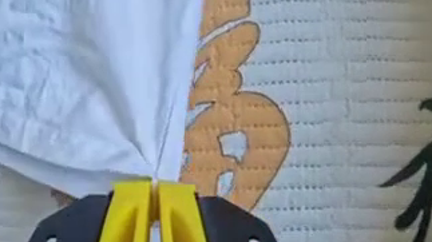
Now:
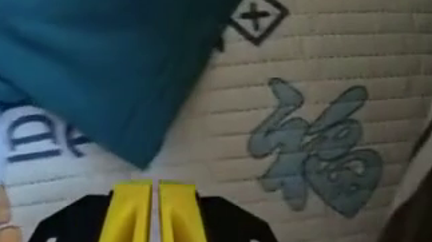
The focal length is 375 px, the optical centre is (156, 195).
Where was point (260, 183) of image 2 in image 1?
out of view
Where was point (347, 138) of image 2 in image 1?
out of view
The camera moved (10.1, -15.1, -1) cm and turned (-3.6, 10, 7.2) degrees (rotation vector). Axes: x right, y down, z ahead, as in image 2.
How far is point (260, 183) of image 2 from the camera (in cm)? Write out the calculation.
Match in image 1: out of view, so can't triangulate
Estimated depth ≈ 21.5 cm
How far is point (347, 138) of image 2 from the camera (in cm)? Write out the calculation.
Match in image 1: out of view, so can't triangulate
Estimated depth ≈ 20.7 cm
